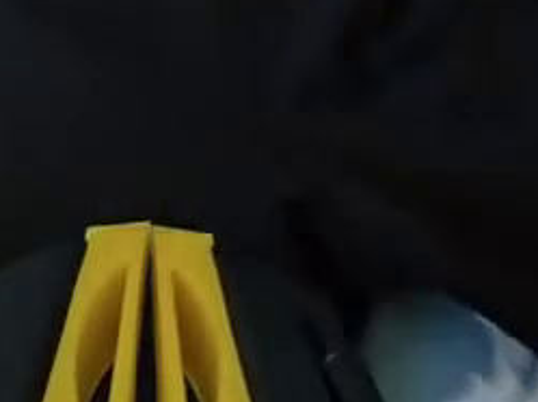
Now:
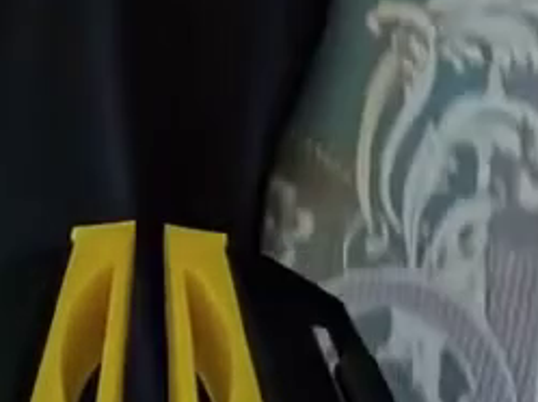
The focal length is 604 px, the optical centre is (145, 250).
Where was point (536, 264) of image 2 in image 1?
out of view
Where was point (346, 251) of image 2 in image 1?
out of view
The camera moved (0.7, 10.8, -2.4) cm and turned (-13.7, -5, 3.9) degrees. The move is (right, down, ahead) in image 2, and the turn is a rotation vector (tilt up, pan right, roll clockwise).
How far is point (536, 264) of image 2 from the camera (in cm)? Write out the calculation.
Same point in image 1: out of view, so can't triangulate
Depth ≈ 18.9 cm
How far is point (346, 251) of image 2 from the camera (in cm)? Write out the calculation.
Same point in image 1: out of view, so can't triangulate
Depth ≈ 22.9 cm
